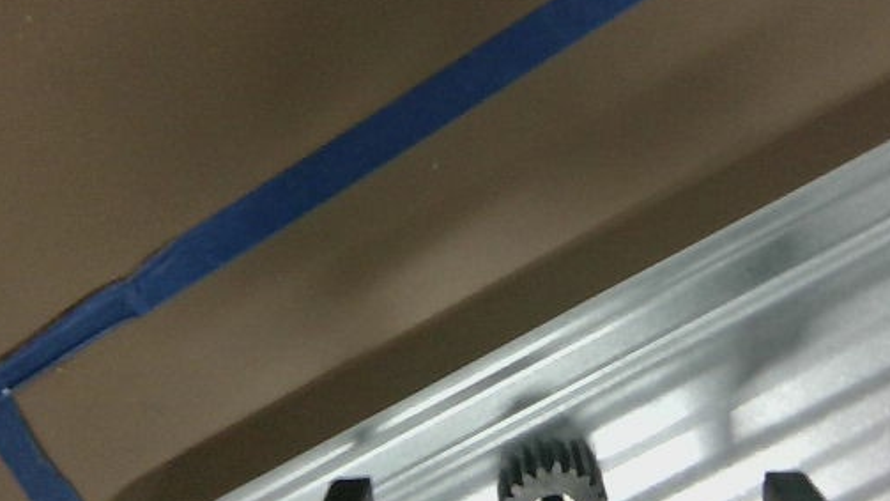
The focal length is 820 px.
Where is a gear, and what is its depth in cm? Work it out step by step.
Position in the image: (549, 489)
Edge pixels: (499, 500), (606, 500)
Apparent span = 606 - 499 = 107 px
Physical span ≈ 2.1 cm
Distance = focal length · physical span / apparent span = 820 · 2.1 / 107 = 16.1 cm
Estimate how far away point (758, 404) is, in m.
0.169
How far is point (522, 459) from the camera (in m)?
0.167
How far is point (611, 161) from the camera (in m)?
0.168
